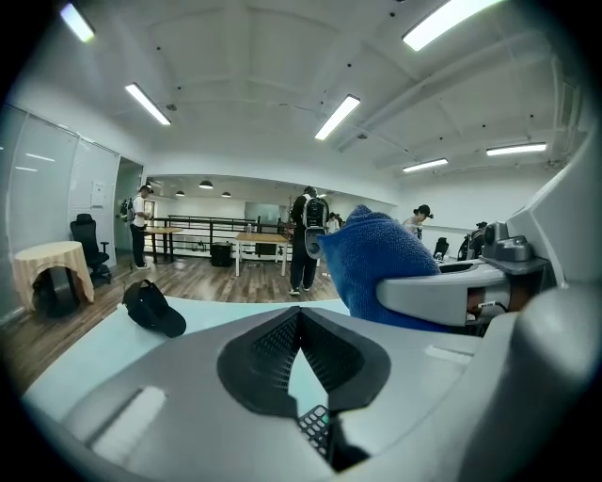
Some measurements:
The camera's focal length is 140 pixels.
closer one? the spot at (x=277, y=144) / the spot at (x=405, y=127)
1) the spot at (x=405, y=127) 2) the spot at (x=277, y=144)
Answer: 1
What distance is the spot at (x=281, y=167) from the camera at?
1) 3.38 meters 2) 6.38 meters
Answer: 1
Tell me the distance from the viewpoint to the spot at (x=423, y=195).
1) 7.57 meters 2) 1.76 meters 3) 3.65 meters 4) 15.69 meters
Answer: 3
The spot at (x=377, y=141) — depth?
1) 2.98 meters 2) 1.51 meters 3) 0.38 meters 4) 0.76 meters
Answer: 1
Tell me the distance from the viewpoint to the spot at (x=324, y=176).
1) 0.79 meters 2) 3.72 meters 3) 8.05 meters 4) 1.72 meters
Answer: 2
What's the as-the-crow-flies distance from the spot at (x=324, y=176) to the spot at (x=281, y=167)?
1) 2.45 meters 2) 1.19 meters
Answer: 2
